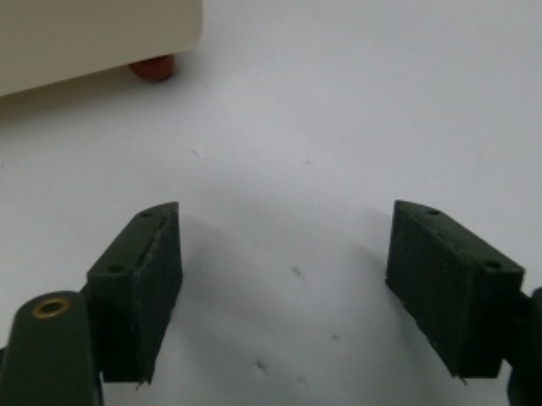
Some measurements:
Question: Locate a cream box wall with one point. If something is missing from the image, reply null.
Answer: [36, 47]

